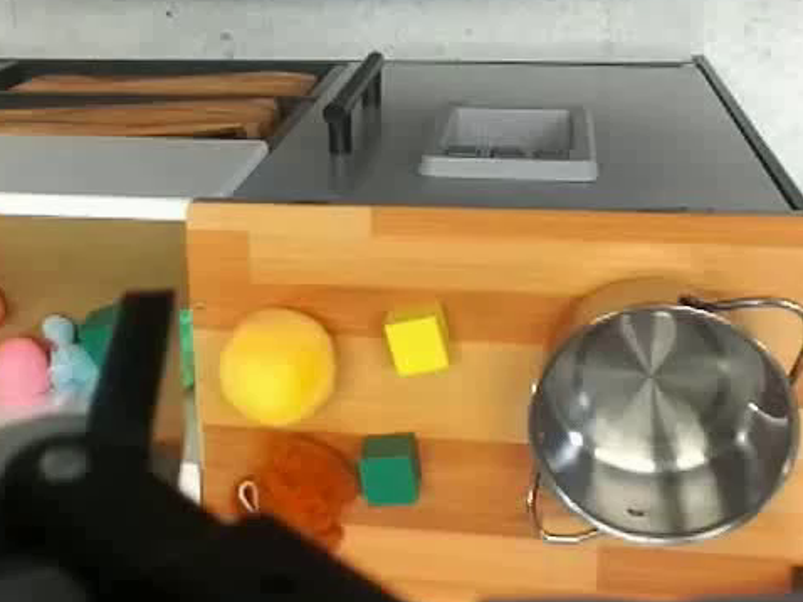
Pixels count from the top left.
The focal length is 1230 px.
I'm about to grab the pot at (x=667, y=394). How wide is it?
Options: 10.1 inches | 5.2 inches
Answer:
5.2 inches
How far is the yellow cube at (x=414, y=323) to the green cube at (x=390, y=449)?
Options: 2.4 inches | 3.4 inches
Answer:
3.4 inches
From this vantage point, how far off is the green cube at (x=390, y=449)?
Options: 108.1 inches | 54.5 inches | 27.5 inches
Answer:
27.5 inches
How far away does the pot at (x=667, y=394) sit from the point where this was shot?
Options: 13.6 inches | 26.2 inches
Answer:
26.2 inches
